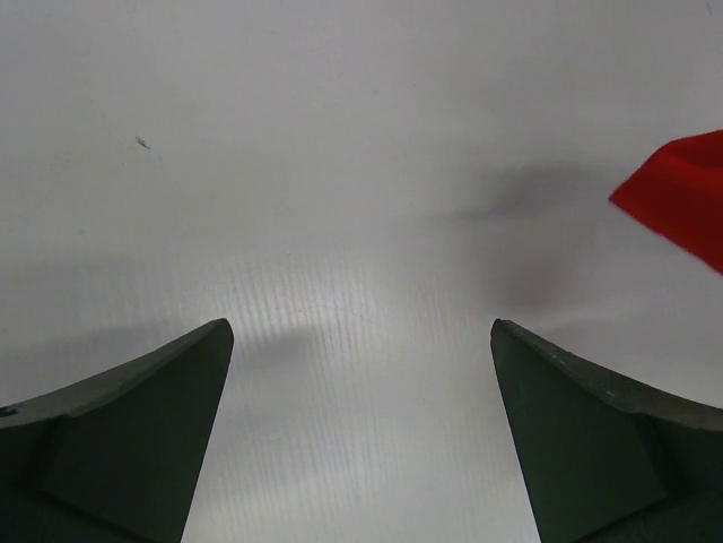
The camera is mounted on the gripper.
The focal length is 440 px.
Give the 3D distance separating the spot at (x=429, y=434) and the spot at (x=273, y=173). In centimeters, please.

17.3 centimeters

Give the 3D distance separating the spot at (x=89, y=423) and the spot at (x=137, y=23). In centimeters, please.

21.9 centimeters

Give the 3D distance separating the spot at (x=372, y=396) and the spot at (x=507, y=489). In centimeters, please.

11.3 centimeters

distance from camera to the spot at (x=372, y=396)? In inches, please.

9.7 inches

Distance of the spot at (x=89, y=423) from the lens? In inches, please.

2.9 inches

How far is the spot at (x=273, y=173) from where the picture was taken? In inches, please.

9.4 inches

